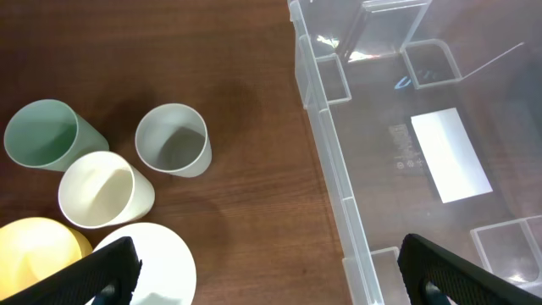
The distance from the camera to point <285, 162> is 37.4 centimetres.
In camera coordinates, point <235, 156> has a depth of 37.6 centimetres.
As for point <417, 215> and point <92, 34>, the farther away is point <92, 34>.
